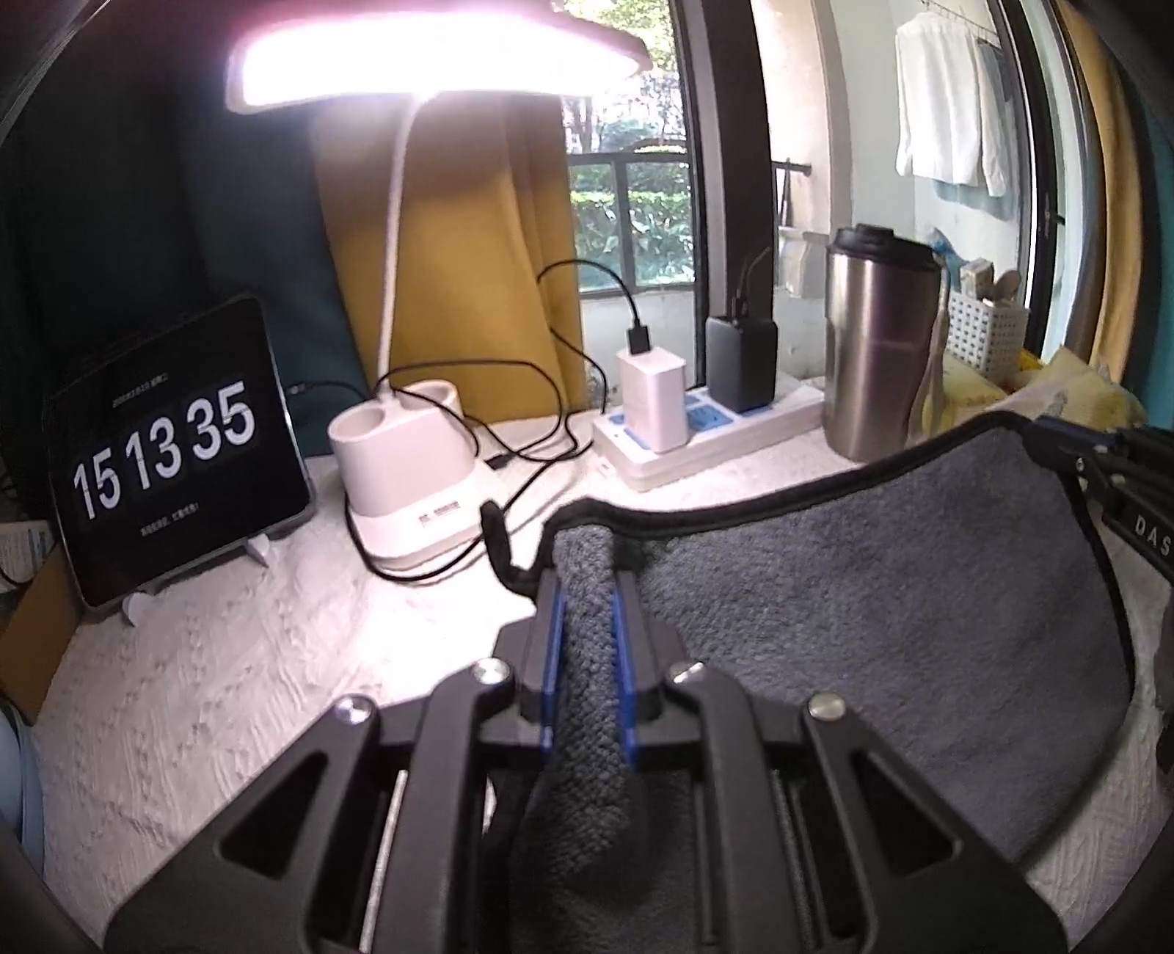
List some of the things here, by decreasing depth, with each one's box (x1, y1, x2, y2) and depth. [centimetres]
- white power strip: [594, 376, 823, 492]; 30.2 cm
- black charger: [706, 248, 779, 413]; 29.1 cm
- white charger: [617, 332, 689, 454]; 26.0 cm
- yellow curtain: [313, 94, 586, 421]; 23.3 cm
- silver tumbler: [823, 225, 944, 462]; 22.7 cm

